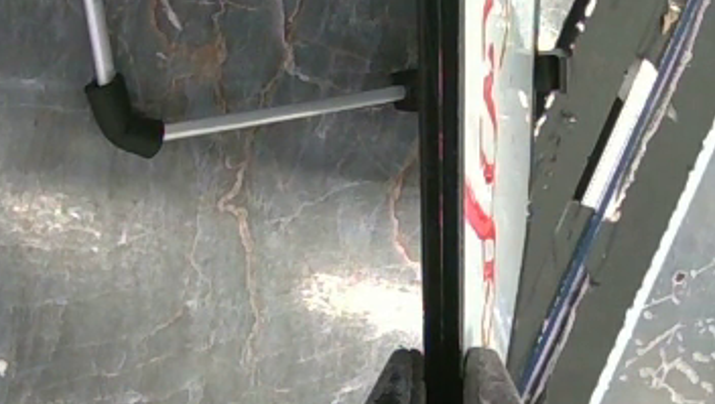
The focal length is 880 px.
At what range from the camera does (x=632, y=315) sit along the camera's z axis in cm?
43.1

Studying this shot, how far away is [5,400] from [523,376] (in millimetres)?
222

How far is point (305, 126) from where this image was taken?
11.53 inches

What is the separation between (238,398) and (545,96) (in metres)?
0.17

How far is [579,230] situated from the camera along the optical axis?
15.43 inches

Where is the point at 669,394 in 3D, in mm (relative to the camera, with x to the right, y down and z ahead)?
(178, 110, 479)

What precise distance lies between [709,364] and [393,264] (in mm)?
265

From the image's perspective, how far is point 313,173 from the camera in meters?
0.30

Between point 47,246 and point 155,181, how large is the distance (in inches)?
1.38

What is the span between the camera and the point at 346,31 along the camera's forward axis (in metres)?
0.29

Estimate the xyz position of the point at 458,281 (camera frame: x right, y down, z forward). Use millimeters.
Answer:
(14, 11, 117)

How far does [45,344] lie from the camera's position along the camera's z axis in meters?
0.27

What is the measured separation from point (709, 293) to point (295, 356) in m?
0.27

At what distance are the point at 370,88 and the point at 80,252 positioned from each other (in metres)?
0.11

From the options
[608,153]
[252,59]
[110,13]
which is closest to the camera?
[110,13]

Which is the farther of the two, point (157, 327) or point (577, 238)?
point (577, 238)

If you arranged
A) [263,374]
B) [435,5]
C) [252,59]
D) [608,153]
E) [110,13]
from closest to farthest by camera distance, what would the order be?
[435,5], [110,13], [252,59], [263,374], [608,153]

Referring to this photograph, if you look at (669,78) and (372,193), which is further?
(669,78)

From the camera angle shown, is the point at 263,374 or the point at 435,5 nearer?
the point at 435,5

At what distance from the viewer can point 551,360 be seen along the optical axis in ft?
1.32

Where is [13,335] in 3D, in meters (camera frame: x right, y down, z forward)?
(-0.097, 0.038, 0.259)

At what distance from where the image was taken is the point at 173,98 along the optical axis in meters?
0.26

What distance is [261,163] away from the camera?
287 millimetres
